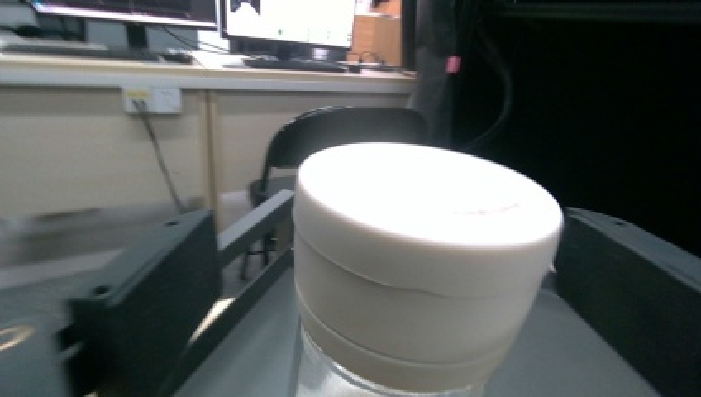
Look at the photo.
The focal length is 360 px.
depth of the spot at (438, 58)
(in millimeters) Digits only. 1413
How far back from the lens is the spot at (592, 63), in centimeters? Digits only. 120.6
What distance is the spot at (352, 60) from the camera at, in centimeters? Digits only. 204.3
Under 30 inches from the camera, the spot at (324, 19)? no
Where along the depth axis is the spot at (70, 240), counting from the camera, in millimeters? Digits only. 1539
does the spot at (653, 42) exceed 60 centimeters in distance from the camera yes
